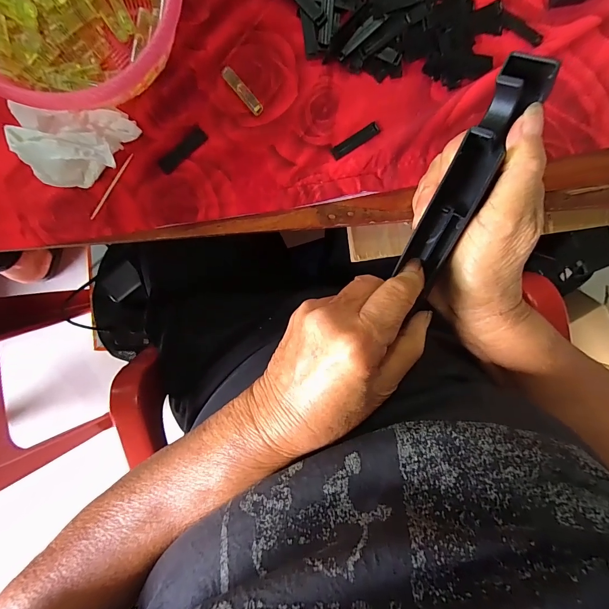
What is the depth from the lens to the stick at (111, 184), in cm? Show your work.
Edges: (132, 153), (91, 220)
Physical span across the line of sight: about 6.4 cm
Span in pixels = sqrt((132 - 91)^2 + (220 - 153)^2) = 79 px
Focal length: about 320 px
Distance = focal length * physical span / span in pixels = 320 * 6.4 / 79 = 25.9 cm
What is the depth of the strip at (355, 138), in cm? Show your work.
Edges: (332, 156), (378, 126)
Physical span across the line of sight: about 4.7 cm
Span in pixels = sqrt((378 - 332)^2 + (156 - 126)^2) = 55 px
Distance = focal length * physical span / span in pixels = 320 * 4.7 / 55 = 27.3 cm
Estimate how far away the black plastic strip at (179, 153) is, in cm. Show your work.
Edges: (161, 170), (203, 131)
Physical span across the line of sight: about 4.9 cm
Span in pixels = sqrt((203 - 161)^2 + (170 - 131)^2) = 57 px
Distance = focal length * physical span / span in pixels = 320 * 4.9 / 57 = 27.5 cm
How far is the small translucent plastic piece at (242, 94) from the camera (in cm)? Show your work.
Edges: (223, 68), (261, 113)
Physical span across the line of sight: about 4.9 cm
Span in pixels = sqrt((261 - 223)^2 + (113 - 68)^2) = 59 px
Distance = focal length * physical span / span in pixels = 320 * 4.9 / 59 = 26.6 cm
